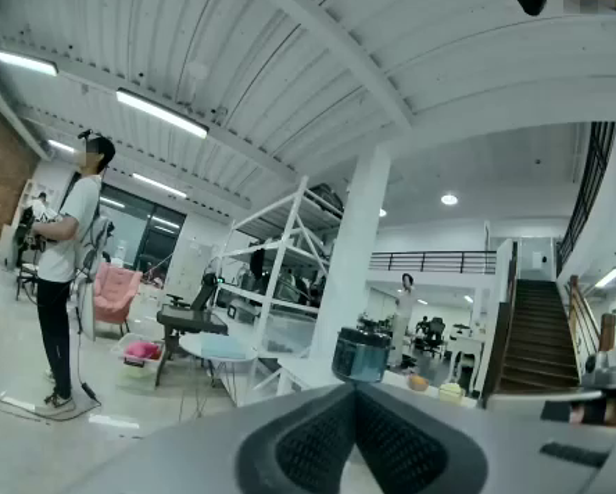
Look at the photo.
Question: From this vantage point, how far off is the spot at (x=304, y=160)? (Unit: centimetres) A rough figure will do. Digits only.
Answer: 292

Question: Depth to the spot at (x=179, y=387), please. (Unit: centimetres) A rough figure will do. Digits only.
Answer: 159

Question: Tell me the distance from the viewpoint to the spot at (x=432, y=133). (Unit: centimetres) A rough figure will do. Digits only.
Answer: 150

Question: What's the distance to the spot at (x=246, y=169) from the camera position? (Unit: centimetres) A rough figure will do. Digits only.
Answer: 359

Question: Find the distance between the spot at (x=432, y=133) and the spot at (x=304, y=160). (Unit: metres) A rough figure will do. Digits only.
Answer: 1.78

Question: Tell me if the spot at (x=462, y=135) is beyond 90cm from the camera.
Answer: yep

